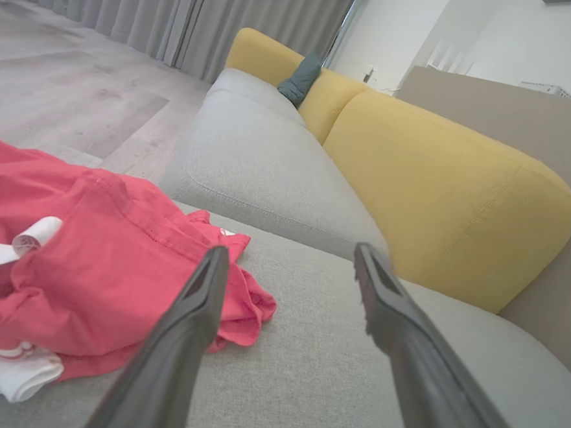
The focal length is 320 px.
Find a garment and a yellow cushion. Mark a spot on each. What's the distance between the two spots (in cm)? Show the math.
Garment: pixel (78, 299), depth ~ 19.1 cm
Yellow cushion: pixel (472, 208), depth ~ 68.8 cm
Difference in the image plane ~ 53.7 cm
Depth difference = 68.8 - 19.1 = 49.7 cm
Distance = sqrt(difference in the image plane**2 + depth difference**2) = sqrt(53.7**2 + 49.7**2) = 73.2 cm
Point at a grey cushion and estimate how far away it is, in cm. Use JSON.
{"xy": [253, 171], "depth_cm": 71.7}
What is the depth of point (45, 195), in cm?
22.0
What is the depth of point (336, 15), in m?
3.272
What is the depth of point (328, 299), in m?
0.397
